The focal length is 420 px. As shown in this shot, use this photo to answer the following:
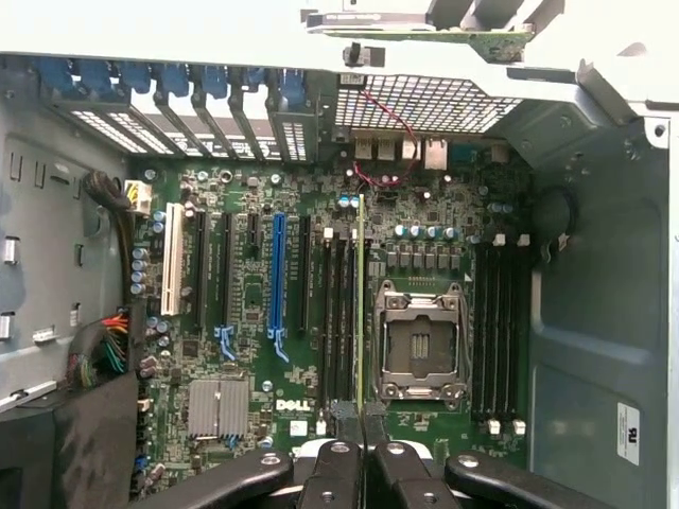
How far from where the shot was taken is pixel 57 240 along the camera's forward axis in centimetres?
25.0

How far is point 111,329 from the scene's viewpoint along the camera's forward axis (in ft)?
0.96

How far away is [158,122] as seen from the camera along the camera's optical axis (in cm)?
25.8

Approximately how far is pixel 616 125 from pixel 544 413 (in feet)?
0.71

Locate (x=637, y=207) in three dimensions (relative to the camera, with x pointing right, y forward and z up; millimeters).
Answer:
(170, 235, 30)

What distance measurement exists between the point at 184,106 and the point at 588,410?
31.3cm

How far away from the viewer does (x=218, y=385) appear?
0.33 metres

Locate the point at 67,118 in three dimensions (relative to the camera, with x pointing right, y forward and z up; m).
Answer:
(-0.163, 0.248, 0.085)

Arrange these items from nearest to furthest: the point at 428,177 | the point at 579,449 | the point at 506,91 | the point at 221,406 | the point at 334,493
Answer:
1. the point at 334,493
2. the point at 506,91
3. the point at 579,449
4. the point at 221,406
5. the point at 428,177

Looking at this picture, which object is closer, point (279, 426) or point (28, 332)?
point (28, 332)

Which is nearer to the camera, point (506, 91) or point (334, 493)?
point (334, 493)

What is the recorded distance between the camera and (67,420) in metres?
0.22

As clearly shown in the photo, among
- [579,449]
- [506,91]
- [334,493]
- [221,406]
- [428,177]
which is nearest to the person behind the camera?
[334,493]

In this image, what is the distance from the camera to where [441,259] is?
33.9 centimetres

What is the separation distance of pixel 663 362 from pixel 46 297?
0.34 meters

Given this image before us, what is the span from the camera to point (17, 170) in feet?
0.70

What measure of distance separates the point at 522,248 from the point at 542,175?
60mm

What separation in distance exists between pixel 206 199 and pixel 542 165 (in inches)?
10.05

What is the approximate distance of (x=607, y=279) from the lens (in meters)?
0.26

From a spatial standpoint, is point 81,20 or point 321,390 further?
point 321,390

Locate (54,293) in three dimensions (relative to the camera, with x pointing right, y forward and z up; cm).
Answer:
(-17.1, 24.8, -2.0)

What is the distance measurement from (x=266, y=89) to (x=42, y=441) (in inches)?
8.54

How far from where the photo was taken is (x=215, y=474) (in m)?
0.09
